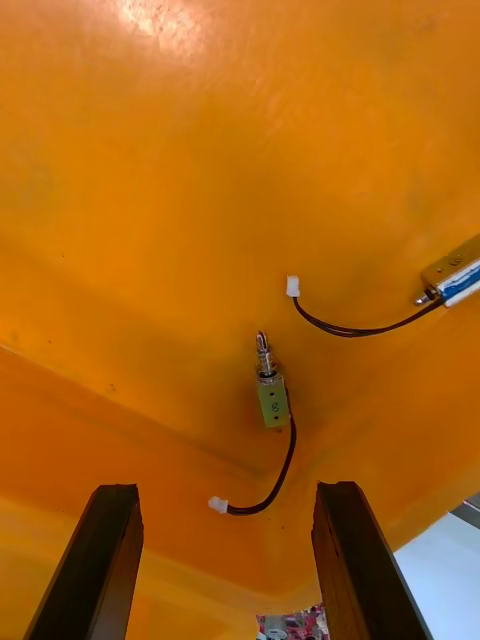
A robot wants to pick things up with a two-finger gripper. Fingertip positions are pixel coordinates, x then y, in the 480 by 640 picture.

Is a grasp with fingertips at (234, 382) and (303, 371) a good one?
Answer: Yes

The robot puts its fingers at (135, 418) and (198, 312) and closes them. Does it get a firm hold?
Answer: No

